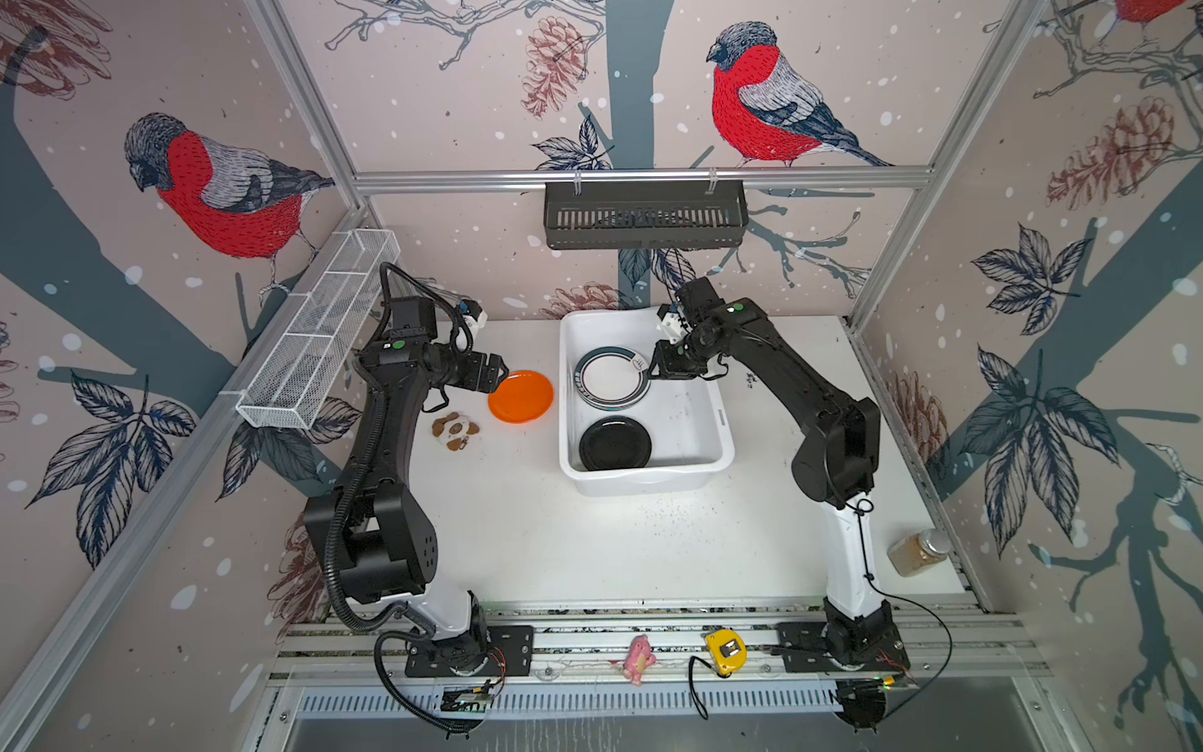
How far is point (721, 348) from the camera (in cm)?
69.3
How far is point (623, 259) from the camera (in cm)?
113.7
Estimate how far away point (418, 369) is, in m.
0.578
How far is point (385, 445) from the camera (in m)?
0.488
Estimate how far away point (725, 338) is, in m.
0.672
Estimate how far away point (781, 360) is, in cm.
62.4
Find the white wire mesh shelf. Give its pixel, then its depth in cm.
(358, 261), 92.6 cm
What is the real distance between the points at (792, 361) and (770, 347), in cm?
3.5
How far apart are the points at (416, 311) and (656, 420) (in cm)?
57.7
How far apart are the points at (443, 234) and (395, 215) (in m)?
0.108
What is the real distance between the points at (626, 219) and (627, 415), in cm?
45.9
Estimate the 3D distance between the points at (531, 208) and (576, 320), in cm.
26.8
